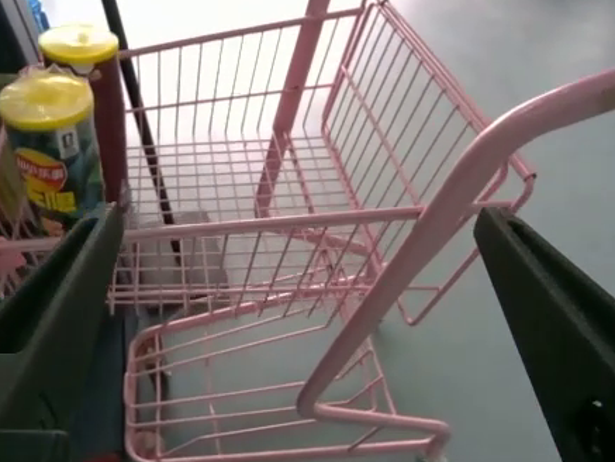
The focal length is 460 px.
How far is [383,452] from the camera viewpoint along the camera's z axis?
2.903 feet

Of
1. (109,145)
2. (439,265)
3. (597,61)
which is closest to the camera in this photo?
(109,145)

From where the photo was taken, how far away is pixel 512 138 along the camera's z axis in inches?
12.53

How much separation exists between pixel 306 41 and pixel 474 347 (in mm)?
869

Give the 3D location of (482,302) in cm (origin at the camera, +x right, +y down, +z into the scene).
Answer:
(45.3, 18.8, 126.2)

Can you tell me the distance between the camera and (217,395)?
0.996 meters

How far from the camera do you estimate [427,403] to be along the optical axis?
42.70 inches

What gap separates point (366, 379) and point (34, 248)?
2.822ft

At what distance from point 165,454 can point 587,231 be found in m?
1.371

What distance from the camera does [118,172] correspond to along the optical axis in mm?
497

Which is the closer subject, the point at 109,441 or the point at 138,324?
the point at 109,441

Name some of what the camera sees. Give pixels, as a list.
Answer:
- cart [277, 235]

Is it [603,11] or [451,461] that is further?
[603,11]

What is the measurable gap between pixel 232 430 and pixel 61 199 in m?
0.727

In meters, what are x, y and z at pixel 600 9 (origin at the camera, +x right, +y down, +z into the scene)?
(1.485, -1.135, 2.529)

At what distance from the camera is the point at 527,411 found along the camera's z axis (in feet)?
3.580

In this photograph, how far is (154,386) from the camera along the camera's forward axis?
3.197ft

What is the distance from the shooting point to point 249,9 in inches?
94.09
